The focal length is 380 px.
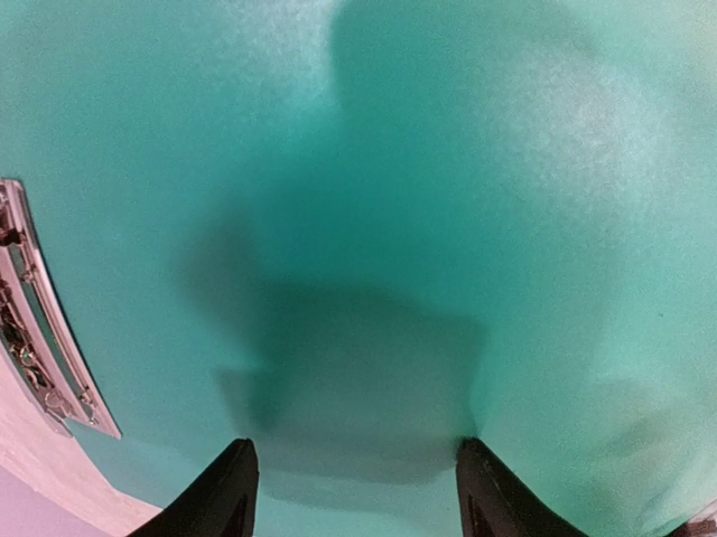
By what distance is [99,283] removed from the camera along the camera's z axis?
7.7cm

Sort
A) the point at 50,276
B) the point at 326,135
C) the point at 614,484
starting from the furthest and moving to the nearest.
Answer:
the point at 614,484 → the point at 50,276 → the point at 326,135

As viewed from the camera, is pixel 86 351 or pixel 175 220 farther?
pixel 86 351

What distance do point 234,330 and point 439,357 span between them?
0.043 metres

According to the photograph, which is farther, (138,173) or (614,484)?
(614,484)

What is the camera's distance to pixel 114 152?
61 millimetres

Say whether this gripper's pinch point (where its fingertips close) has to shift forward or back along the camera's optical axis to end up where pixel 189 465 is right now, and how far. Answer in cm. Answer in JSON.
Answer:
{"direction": "forward", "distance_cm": 2.2}

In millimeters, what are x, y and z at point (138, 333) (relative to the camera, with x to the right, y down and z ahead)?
(-54, 18, 83)

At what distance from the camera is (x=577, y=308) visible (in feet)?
0.219

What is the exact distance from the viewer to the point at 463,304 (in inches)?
2.70

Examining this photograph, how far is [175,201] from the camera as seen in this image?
65 mm

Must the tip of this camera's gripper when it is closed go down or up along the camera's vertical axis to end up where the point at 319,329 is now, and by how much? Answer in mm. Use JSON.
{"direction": "up", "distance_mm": 39}

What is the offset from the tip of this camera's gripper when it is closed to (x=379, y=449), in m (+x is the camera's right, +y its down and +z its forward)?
(0.006, -0.003, 0.001)

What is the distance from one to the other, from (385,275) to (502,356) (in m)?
0.031

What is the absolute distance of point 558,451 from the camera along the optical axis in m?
0.090

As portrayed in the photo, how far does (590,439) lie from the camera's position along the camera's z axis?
0.087 meters

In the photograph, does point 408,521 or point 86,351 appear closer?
point 86,351

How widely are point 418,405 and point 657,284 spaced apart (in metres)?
0.060

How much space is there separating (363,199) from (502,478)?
0.065 meters

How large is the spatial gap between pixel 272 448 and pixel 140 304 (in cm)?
5.5

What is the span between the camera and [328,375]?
0.267 ft

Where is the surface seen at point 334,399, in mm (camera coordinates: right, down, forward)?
(-5, 32, 85)

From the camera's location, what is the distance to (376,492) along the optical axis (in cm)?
10.7

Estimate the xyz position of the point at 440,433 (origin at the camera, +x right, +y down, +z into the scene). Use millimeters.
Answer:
(21, 43, 88)

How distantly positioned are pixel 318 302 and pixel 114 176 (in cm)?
4.8

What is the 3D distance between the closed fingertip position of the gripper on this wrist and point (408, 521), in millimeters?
53

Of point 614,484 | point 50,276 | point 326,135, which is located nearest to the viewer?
point 326,135
